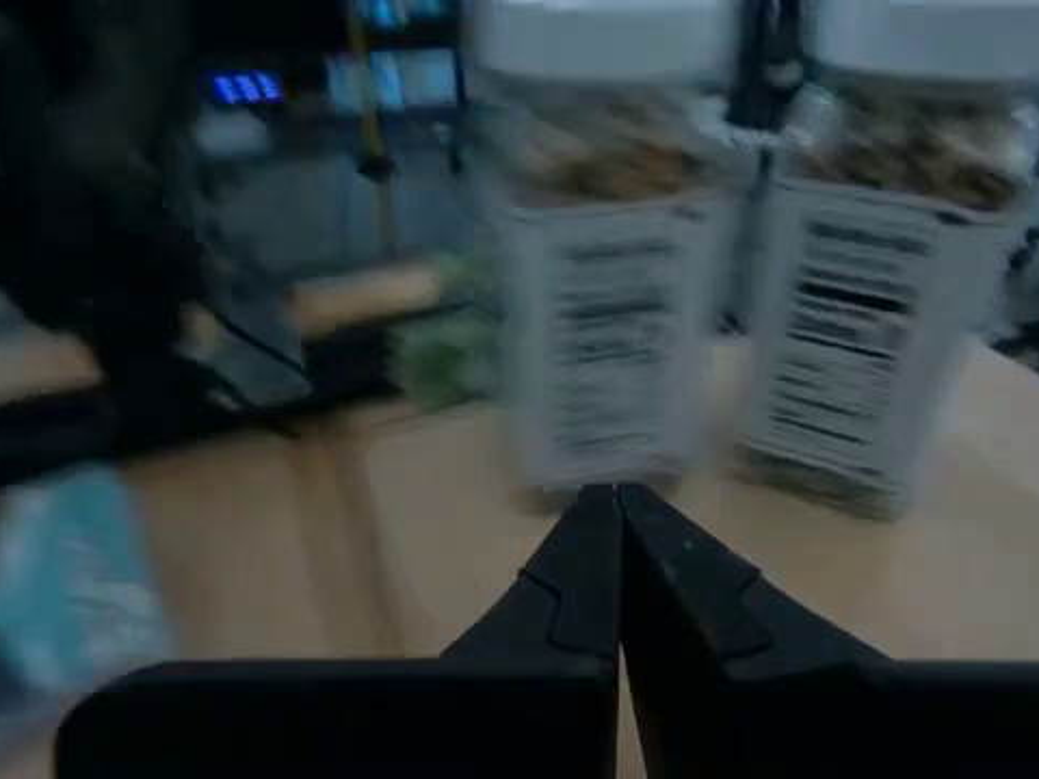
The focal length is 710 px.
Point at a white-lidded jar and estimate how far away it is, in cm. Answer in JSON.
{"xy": [598, 172], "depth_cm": 12.0}
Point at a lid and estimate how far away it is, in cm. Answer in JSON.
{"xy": [546, 40], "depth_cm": 11.3}
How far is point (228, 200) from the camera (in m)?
2.68
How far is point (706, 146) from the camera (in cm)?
12.6
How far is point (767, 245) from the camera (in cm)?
15.2
